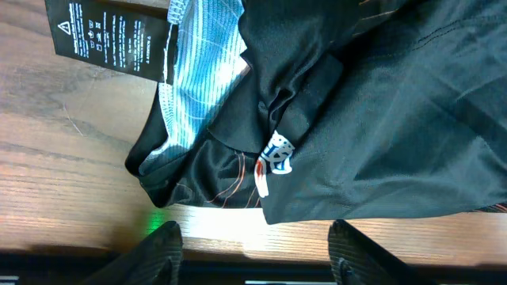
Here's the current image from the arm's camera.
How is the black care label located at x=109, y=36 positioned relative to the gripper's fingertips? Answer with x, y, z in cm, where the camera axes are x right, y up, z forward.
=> (-7.0, 8.5, 2.8)
